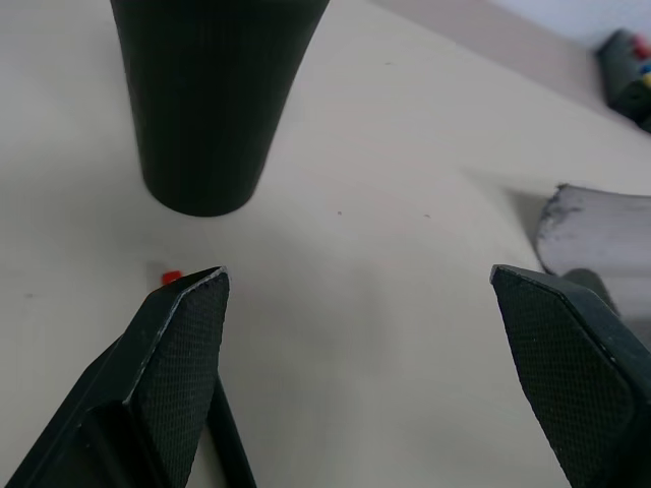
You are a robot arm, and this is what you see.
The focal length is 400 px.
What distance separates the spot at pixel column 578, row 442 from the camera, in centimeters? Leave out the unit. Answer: 6.8
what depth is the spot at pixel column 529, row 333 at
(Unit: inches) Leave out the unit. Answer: 3.3
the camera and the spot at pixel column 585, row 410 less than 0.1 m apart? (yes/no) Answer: Yes.
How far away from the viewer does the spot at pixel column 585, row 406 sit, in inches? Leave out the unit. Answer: 2.6
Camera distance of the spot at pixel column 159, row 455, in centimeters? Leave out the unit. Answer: 6.1
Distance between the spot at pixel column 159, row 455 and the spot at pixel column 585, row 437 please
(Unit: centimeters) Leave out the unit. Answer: 6.9
